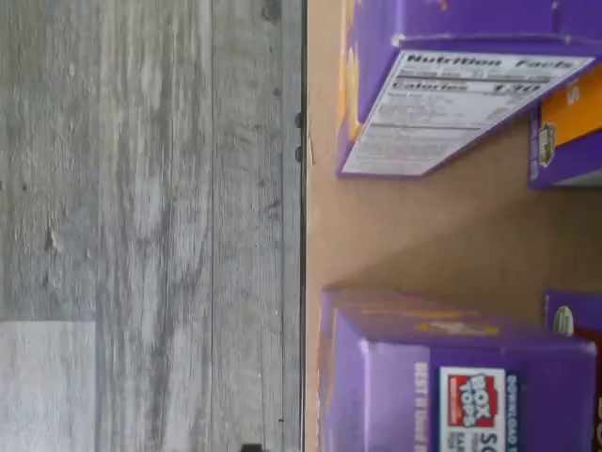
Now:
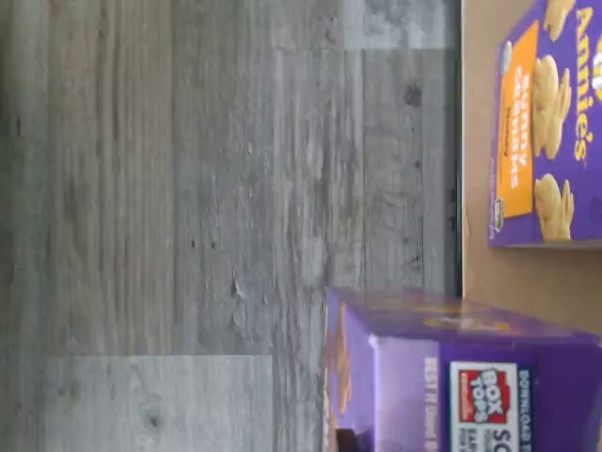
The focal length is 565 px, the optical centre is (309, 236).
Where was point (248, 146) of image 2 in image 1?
[70, 67]
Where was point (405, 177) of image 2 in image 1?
[262, 107]
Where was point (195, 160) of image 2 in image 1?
[4, 83]
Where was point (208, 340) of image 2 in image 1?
[17, 302]
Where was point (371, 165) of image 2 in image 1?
[220, 92]
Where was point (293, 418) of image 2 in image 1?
[120, 397]
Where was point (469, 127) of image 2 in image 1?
[315, 32]
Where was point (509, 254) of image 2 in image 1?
[360, 188]
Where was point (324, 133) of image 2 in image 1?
[163, 52]
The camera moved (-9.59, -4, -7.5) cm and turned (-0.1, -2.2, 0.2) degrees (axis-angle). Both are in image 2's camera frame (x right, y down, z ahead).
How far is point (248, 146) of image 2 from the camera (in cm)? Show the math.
Match in image 1: (70, 67)
Lens distortion: small
Without the rotation = (70, 67) rotated by (0.1, 2.2, -0.2) degrees = (94, 69)
Shift in x = 94 − 248 = -154 px
Pixels from centre = 94 − 309 = -215 px
Depth = (focal length × move right − pixels from centre × move ahead) / shift = (565 × (-9.59) − (-215) × (-7.5)) / (-154) = (-5418.35 − 1612.5) / (-154) = -7030.85 / (-154) = 45.7 cm
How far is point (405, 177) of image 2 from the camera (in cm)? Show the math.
Match in image 1: (262, 107)
Lens distortion: small
Without the rotation = (262, 107) rotated by (0.1, 2.2, -0.2) degrees = (283, 106)
Shift in x = 283 − 405 = -122 px
Pixels from centre = 283 − 309 = -26 px
Depth = (focal length × move right − pixels from centre × move ahead) / shift = (565 × (-9.59) − (-26) × (-7.5)) / (-122) = (-5418.35 − 195) / (-122) = -5613.35 / (-122) = 46.0 cm
